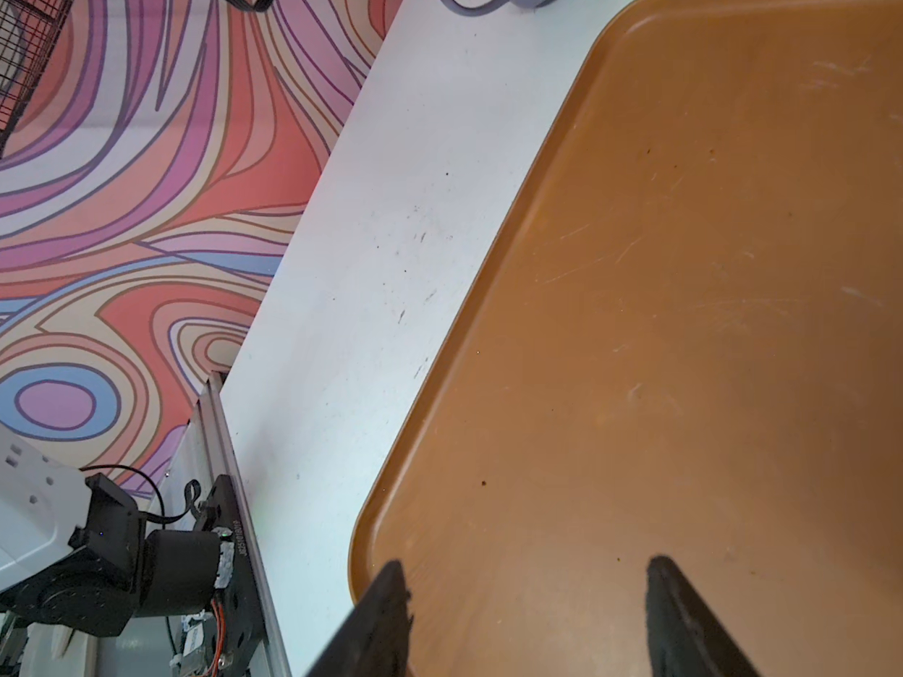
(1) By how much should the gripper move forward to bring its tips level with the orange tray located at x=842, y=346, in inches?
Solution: 3.2 inches
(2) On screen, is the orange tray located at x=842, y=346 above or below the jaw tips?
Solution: above
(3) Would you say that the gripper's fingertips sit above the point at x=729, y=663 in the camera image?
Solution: yes
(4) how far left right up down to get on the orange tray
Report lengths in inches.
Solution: right 4.5 inches, then up 0.0 inches
